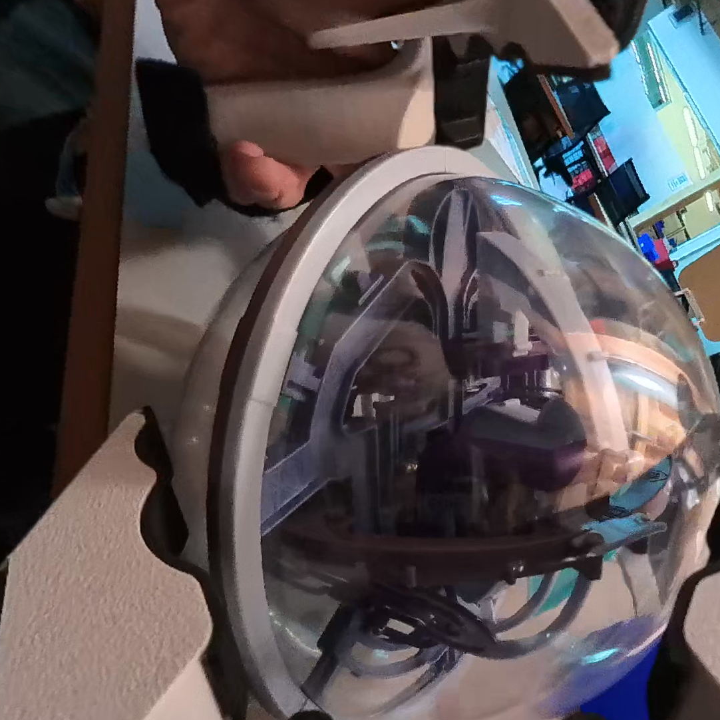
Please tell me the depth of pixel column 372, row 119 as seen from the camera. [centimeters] Maybe 18.7cm.
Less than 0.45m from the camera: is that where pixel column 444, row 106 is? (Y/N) Y
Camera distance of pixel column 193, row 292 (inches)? The camera is 9.1in from pixel column 193, row 292.
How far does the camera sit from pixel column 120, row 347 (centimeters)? 19.4cm or so.
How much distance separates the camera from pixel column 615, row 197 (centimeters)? Pixel column 615, row 197 sits about 448.2cm away.
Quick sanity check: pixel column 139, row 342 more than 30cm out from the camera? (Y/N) N
